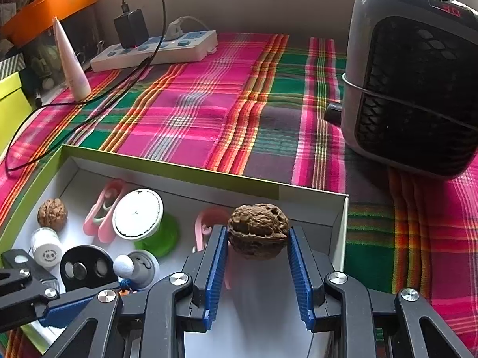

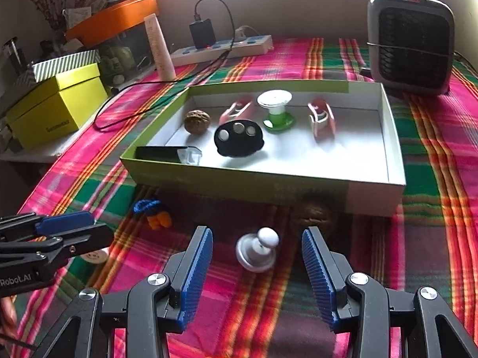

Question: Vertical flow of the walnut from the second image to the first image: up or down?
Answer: down

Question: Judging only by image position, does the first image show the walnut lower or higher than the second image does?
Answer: lower

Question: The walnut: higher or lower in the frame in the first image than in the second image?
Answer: lower

